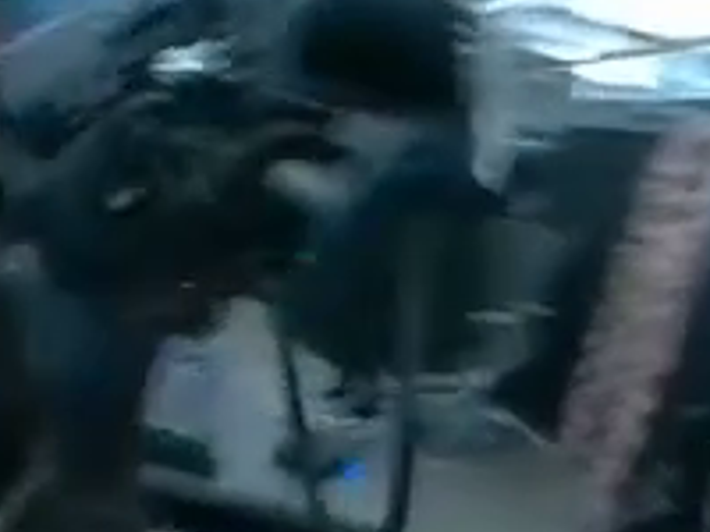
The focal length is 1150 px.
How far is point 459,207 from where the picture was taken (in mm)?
356

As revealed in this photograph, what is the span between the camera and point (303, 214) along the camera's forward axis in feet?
1.227

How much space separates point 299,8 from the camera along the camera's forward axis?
15.61 inches

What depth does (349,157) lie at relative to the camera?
374 millimetres

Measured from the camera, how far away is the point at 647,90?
400.6 cm

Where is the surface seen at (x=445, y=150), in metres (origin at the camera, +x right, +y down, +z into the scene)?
(0.026, -0.036, 0.367)

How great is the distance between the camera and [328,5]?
1.300 feet

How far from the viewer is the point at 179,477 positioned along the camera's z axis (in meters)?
1.041

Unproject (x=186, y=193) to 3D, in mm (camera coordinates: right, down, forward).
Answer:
(-60, -25, 396)

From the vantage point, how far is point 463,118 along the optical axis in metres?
0.414

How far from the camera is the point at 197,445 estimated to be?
1093 mm
